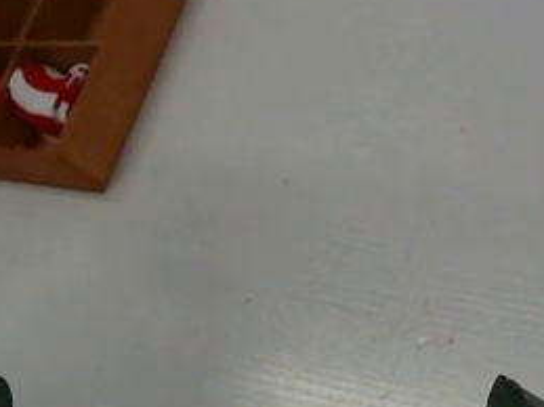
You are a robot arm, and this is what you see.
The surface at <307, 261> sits 467 mm from the camera.
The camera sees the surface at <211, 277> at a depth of 495 mm.
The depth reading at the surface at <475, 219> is 427 mm.
